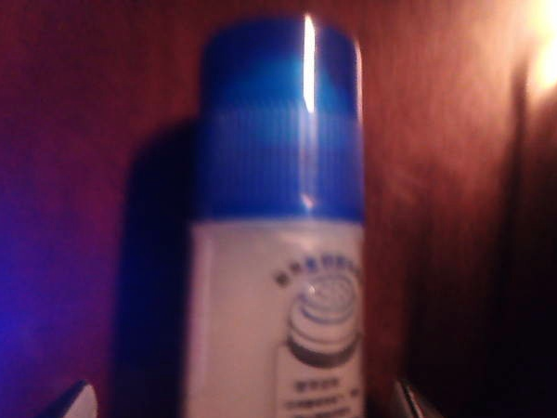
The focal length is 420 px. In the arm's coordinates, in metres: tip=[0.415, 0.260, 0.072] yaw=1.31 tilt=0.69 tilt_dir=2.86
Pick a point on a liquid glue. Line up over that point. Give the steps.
Liquid glue: pixel (275, 376)
Going straight down, the gripper lands at: (244, 385)
Gap right in the image: about 0.007 m
Gap up in the image: about 0.005 m
Image right, in the arm's axes = (cos(yaw), sin(yaw)) = (cos(1.31), sin(1.31)) = (0.258, 0.966)
Image up, in the arm's axes = (-sin(yaw), cos(yaw)) = (-0.966, 0.258)
Move = gap right * image right + gap up * image up = 0.007 * (0.258, 0.966) + 0.005 * (-0.966, 0.258) = (-0.003, 0.008) m
Goal = tip + move = (0.415, 0.260) + (-0.003, 0.008) = (0.412, 0.268) m
Length of the move = sqrt((-0.003)^2 + 0.008^2) = 0.009 m
Lined up already (within 0.02 m)? 0.009 < 0.02, so yes
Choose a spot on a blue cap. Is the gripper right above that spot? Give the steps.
Blue cap: pixel (279, 155)
Going straight down, the gripper lands at: (244, 385)
Gap right in the image: about 0.007 m
Gap up in the image: about 0.048 m
Image right, in the arm's axes = (cos(yaw), sin(yaw)) = (cos(1.31), sin(1.31)) = (0.258, 0.966)
Image up, in the arm's axes = (-sin(yaw), cos(yaw)) = (-0.966, 0.258)
Move = gap right * image right + gap up * image up = 0.007 * (0.258, 0.966) + 0.048 * (-0.966, 0.258) = (-0.045, 0.019) m
Goal = tip + move = (0.415, 0.260) + (-0.045, 0.019) = (0.370, 0.279) m
Length of the move = sqrt((-0.045)^2 + 0.019^2) = 0.049 m
Lined up (within 0.02 m)? 0.049 >= 0.02, so no
